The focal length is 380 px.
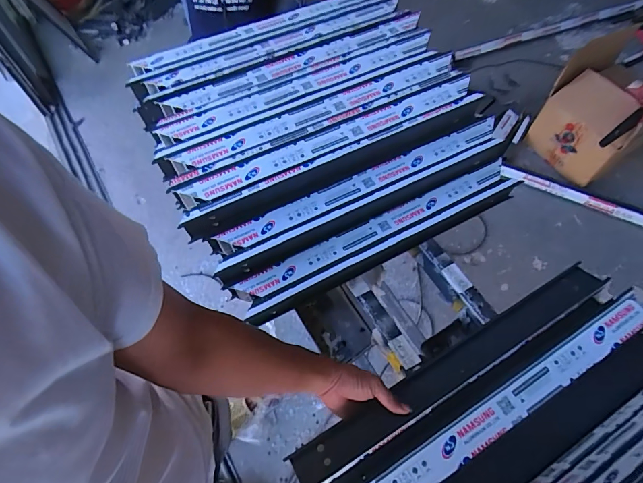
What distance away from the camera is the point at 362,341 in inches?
28.91

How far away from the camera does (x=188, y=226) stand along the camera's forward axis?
597 millimetres

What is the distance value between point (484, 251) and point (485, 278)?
11.4 centimetres

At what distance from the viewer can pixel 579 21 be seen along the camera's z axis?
7.284 feet

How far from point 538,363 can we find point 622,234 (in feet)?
4.437

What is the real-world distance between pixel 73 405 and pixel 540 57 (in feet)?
8.860

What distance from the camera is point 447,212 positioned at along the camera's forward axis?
0.698m

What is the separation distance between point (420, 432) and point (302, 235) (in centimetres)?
34.4

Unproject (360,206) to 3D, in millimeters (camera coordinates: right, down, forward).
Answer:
(67, -61, 653)

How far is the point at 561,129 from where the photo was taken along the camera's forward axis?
1641 mm

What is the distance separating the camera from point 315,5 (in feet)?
2.714

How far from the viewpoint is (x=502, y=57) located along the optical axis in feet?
7.406

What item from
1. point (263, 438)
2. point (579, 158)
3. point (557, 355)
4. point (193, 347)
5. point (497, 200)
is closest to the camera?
point (193, 347)

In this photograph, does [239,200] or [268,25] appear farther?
[268,25]

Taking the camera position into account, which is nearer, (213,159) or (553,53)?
(213,159)

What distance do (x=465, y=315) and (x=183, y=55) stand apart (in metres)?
0.748

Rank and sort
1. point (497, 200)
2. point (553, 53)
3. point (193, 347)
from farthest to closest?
point (553, 53) → point (497, 200) → point (193, 347)

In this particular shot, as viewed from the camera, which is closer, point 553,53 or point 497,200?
point 497,200

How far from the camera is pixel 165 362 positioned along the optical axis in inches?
13.34

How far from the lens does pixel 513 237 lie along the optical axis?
5.642ft

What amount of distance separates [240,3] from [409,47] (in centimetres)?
127.5

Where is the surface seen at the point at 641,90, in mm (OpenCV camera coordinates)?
(1212, -572, 1433)

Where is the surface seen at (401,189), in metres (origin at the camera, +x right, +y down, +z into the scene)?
(0.141, -0.092, 0.669)
